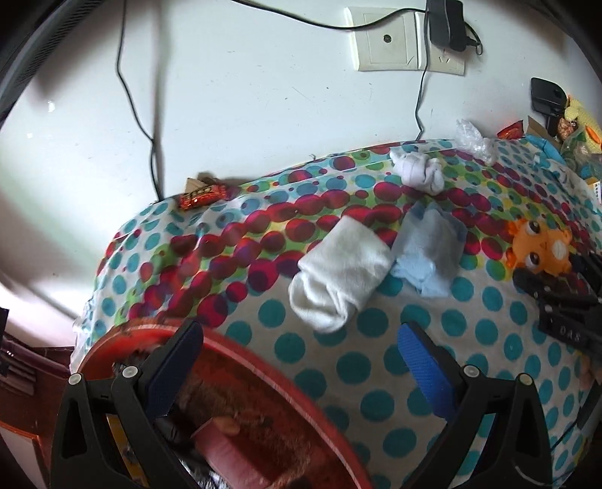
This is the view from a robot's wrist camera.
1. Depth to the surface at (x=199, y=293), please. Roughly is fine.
Close to 21 centimetres.
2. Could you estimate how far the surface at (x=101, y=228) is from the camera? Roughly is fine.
Roughly 29 centimetres.
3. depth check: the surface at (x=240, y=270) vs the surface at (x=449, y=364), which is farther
The surface at (x=240, y=270) is more distant.
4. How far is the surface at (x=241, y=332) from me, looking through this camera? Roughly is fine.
Depth: 18 centimetres.
